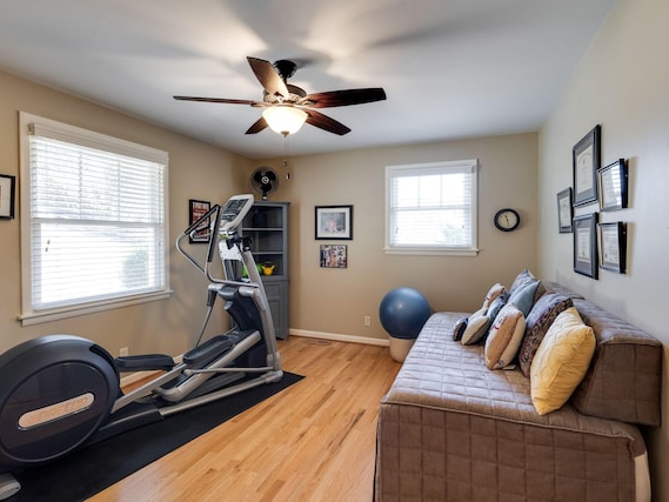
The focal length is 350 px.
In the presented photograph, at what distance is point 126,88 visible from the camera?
263 centimetres

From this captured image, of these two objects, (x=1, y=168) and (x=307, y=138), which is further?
(x=307, y=138)

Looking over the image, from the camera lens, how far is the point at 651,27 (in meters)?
1.35

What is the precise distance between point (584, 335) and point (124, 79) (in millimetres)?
3183

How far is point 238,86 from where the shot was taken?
2.57 m

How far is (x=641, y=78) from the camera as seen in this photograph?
1431mm

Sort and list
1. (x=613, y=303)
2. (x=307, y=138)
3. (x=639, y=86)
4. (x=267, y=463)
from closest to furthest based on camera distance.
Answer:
(x=639, y=86) < (x=613, y=303) < (x=267, y=463) < (x=307, y=138)

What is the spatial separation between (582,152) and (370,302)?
9.11 ft

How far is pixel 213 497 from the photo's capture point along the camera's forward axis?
1802mm

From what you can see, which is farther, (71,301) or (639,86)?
(71,301)

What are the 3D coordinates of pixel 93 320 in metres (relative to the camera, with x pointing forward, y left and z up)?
(2.92, 2.04, -0.59)

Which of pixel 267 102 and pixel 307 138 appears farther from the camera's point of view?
pixel 307 138

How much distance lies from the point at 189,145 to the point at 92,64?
1602 millimetres

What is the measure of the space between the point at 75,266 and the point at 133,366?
3.36 feet

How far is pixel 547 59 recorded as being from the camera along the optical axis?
221 centimetres

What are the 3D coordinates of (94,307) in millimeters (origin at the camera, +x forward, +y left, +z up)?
(2910, 2023, -476)

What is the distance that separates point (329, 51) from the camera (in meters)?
2.10

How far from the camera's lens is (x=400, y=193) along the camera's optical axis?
421 centimetres

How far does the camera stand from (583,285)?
2.21 metres

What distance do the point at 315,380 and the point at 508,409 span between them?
207 cm

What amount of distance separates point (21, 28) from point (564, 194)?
3573mm

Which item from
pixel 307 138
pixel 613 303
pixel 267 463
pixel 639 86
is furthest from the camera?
pixel 307 138

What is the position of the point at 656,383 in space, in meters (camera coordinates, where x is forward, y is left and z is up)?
(1.34, -1.24, -0.51)
